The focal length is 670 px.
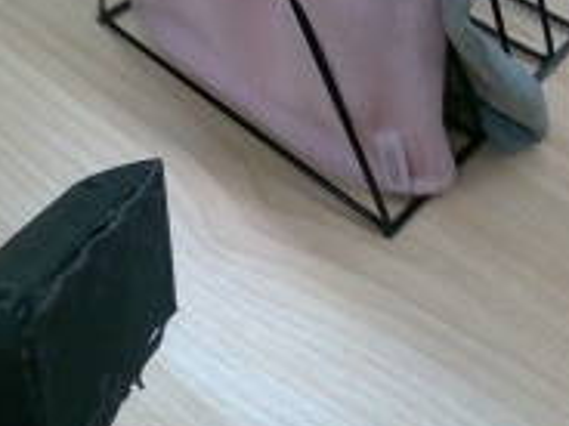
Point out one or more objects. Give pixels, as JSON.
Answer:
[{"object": "black wire rack", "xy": [236, 112]}]

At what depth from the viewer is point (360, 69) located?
220 mm

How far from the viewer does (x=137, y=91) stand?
1.054 ft

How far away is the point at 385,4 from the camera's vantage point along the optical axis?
20.0 centimetres

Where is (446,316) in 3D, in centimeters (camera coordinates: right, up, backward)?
(6.1, -3.9, -24.9)

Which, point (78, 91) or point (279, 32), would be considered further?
point (78, 91)

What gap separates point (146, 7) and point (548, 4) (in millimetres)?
206

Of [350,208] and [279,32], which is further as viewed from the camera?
[350,208]

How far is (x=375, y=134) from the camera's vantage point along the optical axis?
24.3 centimetres

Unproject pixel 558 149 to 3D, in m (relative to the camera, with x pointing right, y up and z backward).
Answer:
(0.122, 0.028, -0.285)

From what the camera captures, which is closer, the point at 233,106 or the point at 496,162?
the point at 496,162

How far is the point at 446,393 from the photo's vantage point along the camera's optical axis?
0.769ft

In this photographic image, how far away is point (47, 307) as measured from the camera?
0.069 metres

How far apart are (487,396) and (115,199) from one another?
0.604 feet

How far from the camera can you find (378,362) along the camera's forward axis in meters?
0.243

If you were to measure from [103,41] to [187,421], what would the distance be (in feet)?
0.635

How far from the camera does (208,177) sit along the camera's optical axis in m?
0.292

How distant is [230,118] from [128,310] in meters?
0.228
